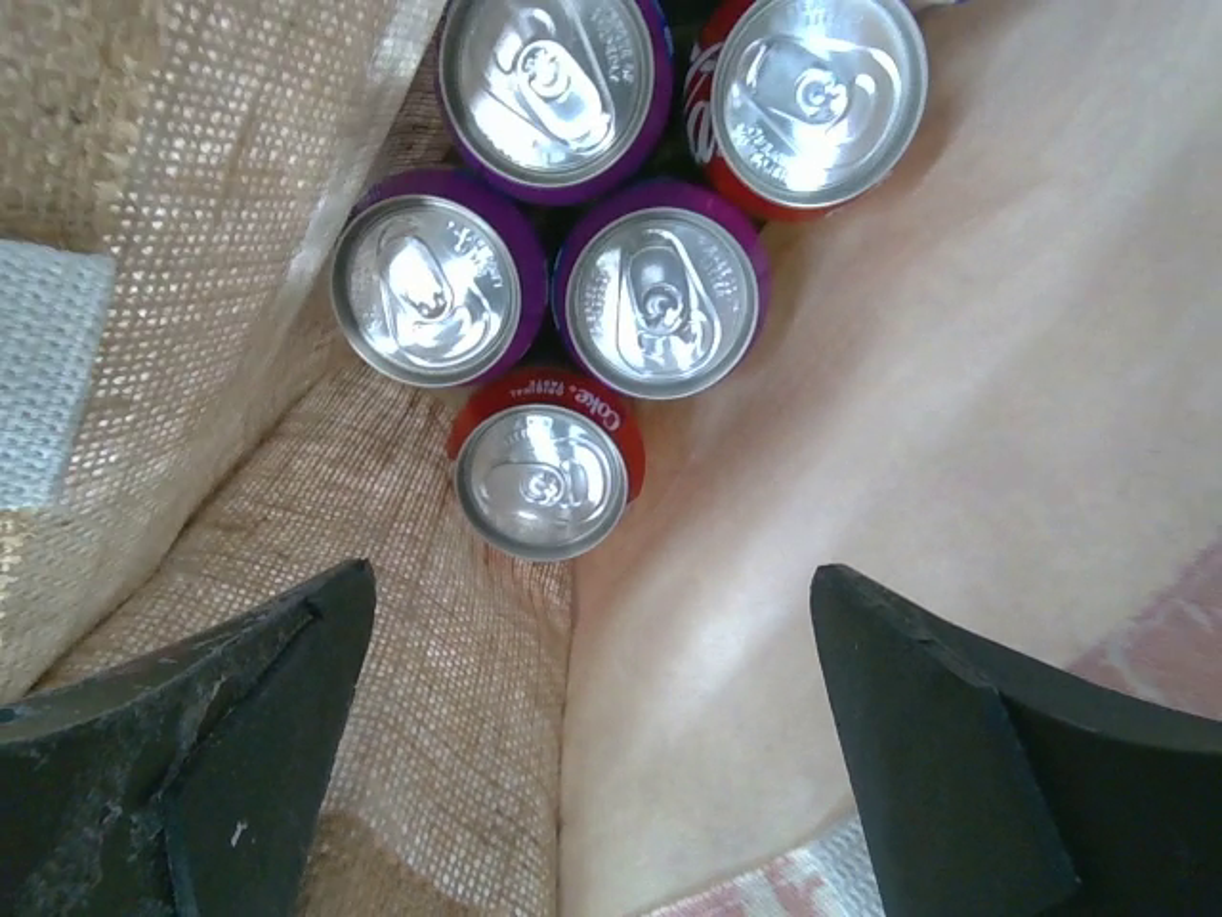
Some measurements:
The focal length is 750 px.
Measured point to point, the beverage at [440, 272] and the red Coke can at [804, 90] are 107mm apart.
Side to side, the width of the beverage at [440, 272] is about 61mm.
